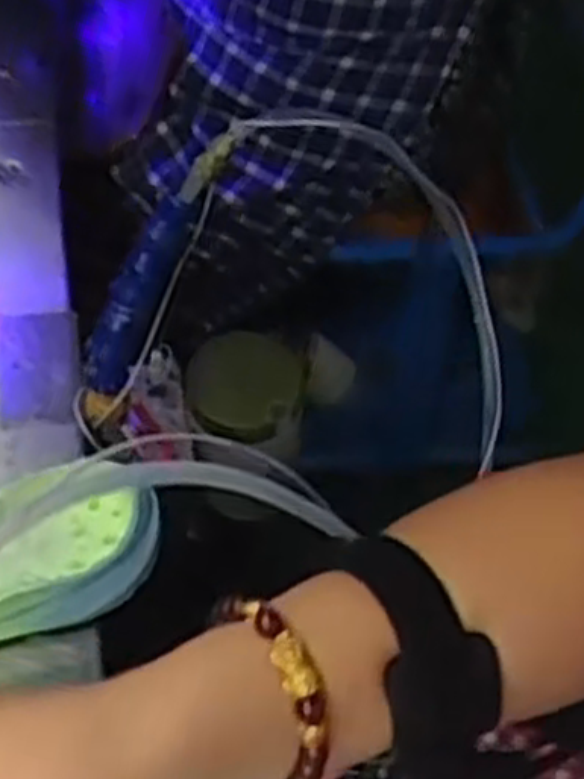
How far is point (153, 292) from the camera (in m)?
0.609
